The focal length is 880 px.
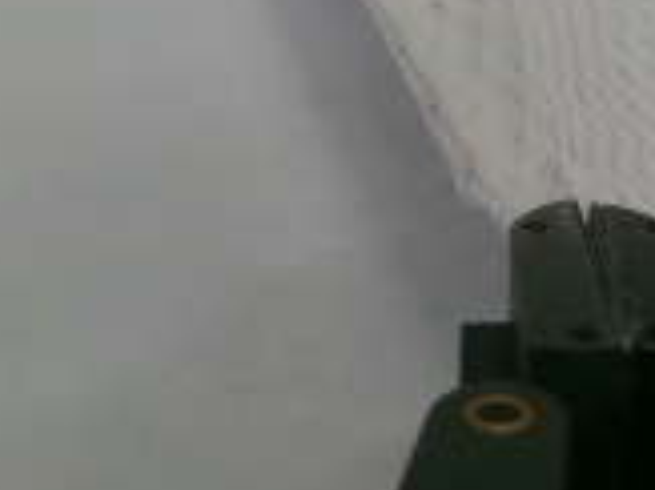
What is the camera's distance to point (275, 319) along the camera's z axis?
140mm

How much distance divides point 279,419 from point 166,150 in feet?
0.17

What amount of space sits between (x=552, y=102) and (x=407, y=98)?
27 millimetres

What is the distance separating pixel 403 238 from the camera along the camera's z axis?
147 mm

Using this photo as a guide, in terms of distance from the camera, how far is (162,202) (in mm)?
152

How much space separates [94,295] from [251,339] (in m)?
0.03

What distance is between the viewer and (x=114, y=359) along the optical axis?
0.14 meters

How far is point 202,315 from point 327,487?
0.03m

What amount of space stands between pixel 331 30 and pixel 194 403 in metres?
0.08

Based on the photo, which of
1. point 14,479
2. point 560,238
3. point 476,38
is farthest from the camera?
point 476,38

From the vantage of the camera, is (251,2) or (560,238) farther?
(251,2)

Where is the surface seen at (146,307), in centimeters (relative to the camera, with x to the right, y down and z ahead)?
(-2.7, 1.0, 14.2)

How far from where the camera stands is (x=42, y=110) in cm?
16.3

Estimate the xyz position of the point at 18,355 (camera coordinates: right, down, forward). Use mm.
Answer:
(-44, 16, 138)

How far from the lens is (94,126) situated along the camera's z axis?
161 millimetres

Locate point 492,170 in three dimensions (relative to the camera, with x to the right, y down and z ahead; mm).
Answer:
(28, -13, 147)

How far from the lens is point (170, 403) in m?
0.13

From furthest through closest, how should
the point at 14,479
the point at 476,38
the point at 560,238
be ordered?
the point at 476,38, the point at 14,479, the point at 560,238

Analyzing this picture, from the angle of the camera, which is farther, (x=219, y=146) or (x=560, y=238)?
(x=219, y=146)

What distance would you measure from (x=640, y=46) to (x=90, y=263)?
112 millimetres

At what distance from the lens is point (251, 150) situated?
0.16m

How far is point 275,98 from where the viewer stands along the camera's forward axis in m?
0.16

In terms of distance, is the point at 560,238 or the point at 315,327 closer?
the point at 560,238
